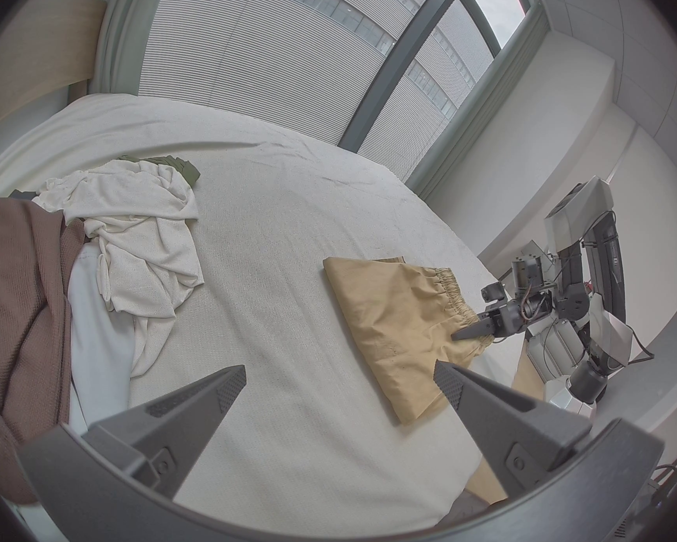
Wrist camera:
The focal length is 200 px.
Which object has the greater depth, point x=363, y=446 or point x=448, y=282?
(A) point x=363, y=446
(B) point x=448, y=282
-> B
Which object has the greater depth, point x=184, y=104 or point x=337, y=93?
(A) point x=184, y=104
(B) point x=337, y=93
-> B
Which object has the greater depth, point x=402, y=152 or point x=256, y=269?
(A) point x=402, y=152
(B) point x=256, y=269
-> A
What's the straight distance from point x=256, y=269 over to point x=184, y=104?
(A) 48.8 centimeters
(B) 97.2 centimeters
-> B
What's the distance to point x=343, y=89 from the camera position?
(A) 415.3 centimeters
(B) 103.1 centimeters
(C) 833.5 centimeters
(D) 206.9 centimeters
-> B
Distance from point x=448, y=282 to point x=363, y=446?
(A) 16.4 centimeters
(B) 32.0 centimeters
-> B
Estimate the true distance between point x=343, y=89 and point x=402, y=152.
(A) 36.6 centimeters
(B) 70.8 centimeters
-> B
